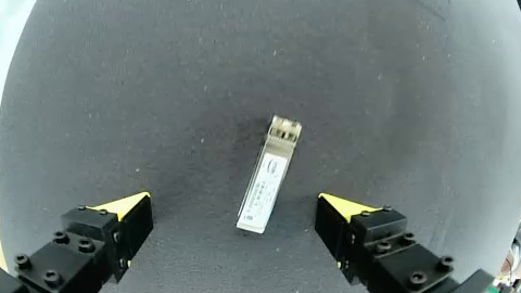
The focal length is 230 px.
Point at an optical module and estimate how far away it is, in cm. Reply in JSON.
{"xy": [268, 188], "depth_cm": 10.1}
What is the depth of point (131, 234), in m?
0.079
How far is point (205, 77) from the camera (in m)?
0.113
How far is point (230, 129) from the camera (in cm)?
11.0
